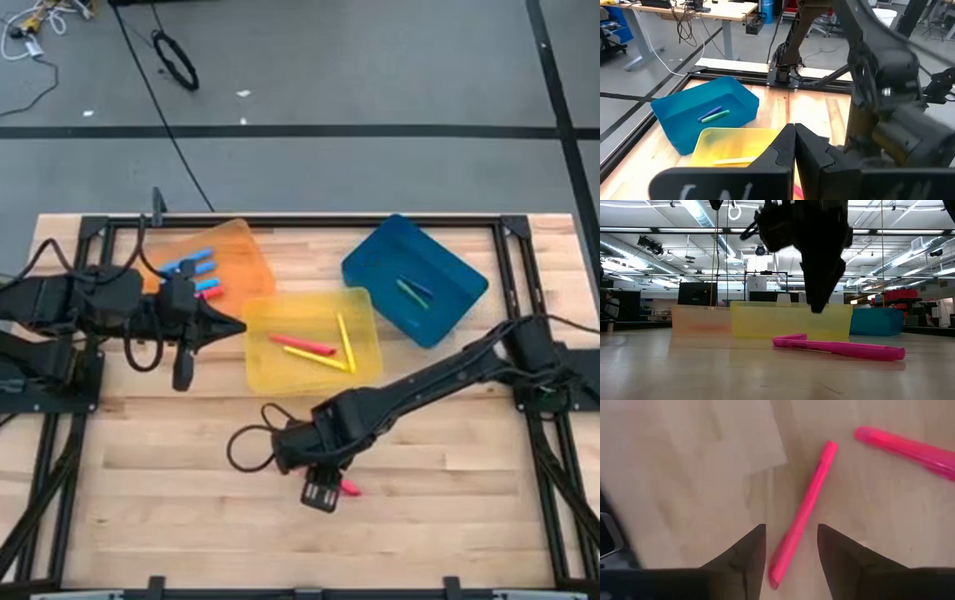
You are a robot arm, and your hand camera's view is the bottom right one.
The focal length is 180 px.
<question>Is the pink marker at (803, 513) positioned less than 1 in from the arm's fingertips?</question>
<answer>no</answer>
